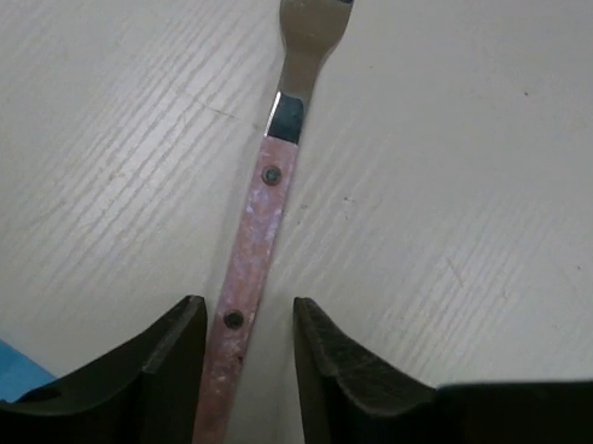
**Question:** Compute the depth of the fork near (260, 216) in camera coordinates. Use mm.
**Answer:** 149

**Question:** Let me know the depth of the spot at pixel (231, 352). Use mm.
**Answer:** 143

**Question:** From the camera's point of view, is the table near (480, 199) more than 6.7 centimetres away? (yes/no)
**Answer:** Yes.

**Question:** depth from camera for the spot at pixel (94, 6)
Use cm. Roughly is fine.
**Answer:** 15

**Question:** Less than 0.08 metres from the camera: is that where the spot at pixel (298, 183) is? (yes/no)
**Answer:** No.

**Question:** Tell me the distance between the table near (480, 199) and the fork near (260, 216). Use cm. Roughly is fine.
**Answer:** 7

